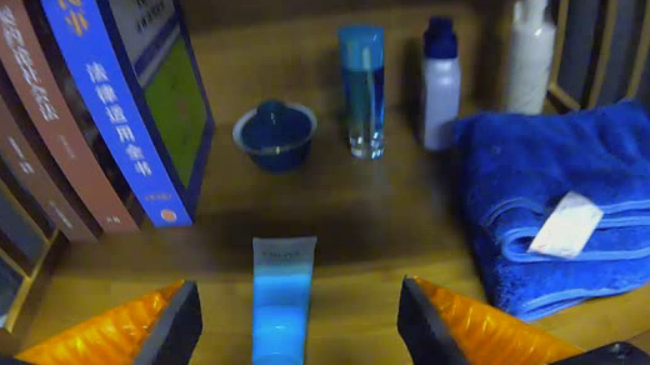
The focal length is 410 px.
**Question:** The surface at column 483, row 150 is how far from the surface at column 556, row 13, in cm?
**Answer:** Roughly 24.3 cm in a straight line.

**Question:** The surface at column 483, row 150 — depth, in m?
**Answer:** I'd estimate 0.264 m.

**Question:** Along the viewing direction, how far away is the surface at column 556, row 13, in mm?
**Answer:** It's 352 mm away.

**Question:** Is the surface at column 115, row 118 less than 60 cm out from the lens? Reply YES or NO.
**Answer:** YES

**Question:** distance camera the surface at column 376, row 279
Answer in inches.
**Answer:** Roughly 11.2 in.

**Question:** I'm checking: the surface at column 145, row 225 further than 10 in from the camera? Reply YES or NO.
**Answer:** YES

